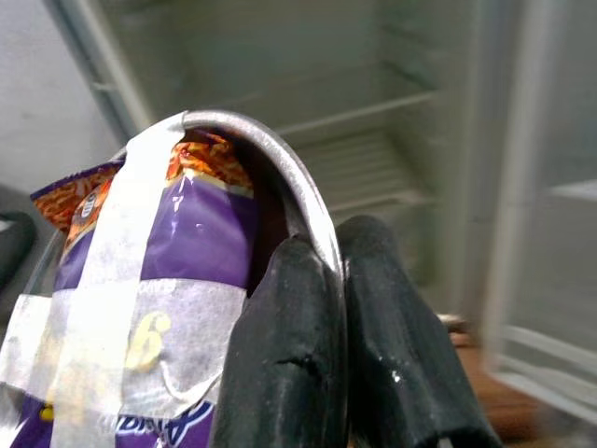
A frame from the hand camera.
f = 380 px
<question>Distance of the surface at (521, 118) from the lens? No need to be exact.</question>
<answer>About 31 cm.</answer>
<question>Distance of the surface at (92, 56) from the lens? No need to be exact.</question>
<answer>About 39 cm.</answer>
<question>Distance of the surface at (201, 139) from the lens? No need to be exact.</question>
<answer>About 12 cm.</answer>
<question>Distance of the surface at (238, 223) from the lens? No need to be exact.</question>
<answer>About 11 cm.</answer>
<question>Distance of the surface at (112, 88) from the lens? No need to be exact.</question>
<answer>About 41 cm.</answer>
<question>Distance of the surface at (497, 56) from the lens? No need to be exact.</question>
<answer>About 37 cm.</answer>
